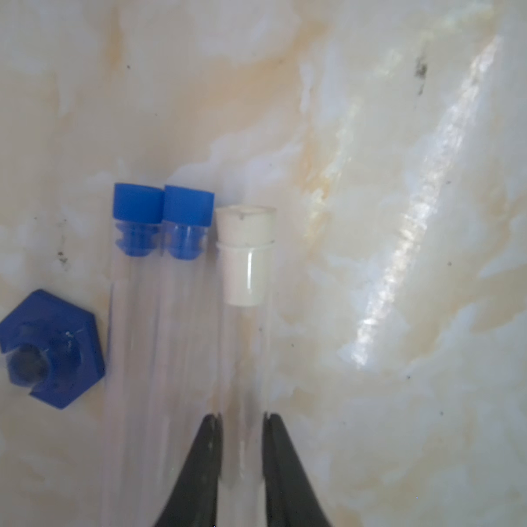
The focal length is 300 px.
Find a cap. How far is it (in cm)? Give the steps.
Pixel: (188, 203)
Opposite edges: (164, 203), (213, 209)
Size in the image = sqrt((213 - 164)^2 + (209 - 203)^2) = 49 px
True size: about 1.5 cm
Distance from the camera = focal length * true size / size in the image = 300 * 1.5 / 49 = 9.2 cm
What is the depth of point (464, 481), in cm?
10.5
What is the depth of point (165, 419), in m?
0.114
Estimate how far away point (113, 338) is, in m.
0.111
